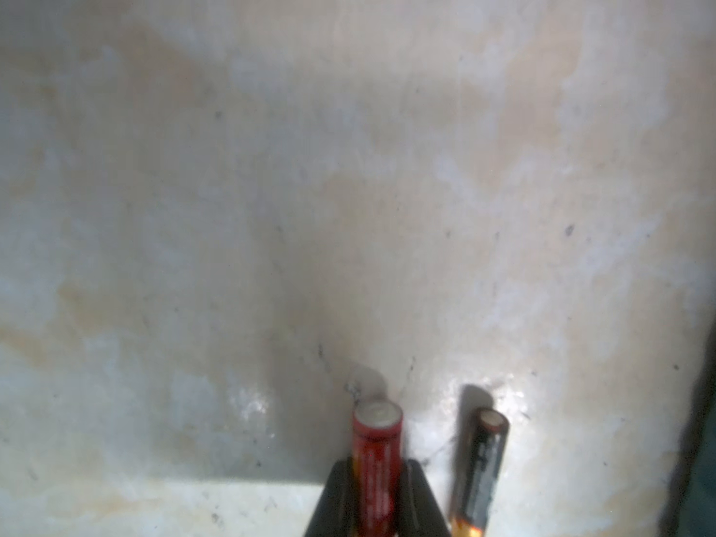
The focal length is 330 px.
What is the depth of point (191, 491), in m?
0.095
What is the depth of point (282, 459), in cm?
9.4
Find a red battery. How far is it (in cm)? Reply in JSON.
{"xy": [375, 454], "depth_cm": 8.1}
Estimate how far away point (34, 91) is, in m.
0.068
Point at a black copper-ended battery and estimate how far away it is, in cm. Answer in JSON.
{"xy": [475, 488], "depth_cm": 9.1}
